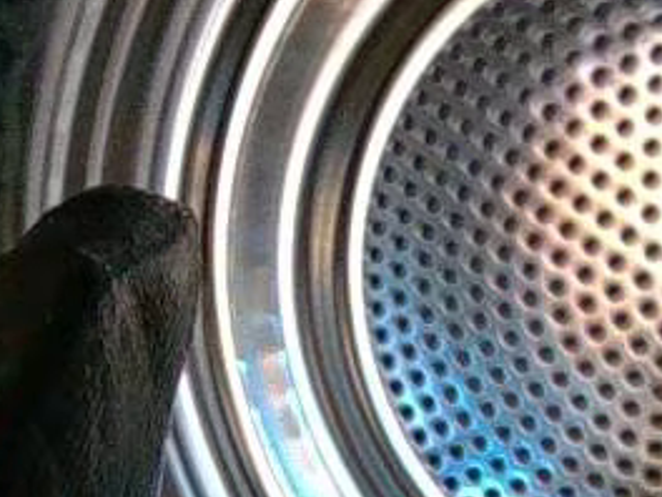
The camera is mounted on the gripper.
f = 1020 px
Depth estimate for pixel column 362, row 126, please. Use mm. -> 465 millimetres.
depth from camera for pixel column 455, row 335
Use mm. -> 469 millimetres.
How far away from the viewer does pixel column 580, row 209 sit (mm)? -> 442 millimetres.
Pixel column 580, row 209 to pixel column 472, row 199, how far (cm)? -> 4.9 centimetres.
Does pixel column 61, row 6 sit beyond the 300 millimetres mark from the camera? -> Yes.
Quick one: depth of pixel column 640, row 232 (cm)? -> 43.2 centimetres.
